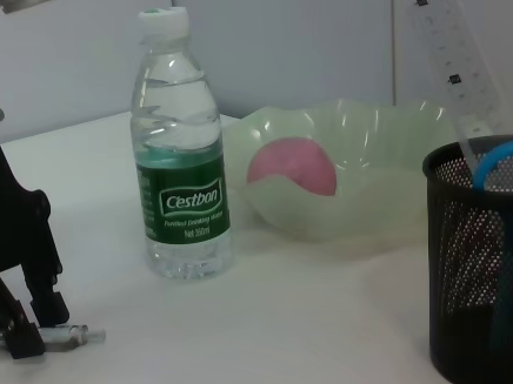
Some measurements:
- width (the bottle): 0.06 m
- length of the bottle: 0.18 m
